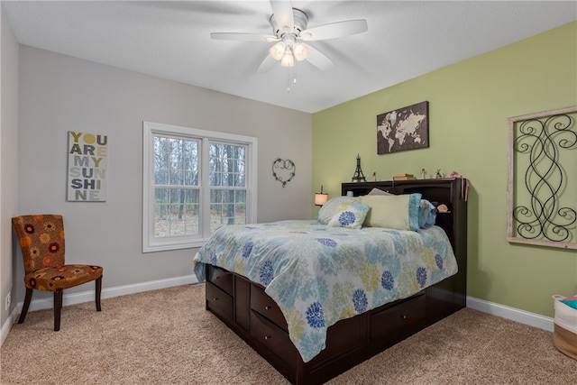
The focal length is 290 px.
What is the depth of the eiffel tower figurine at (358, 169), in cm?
409.0
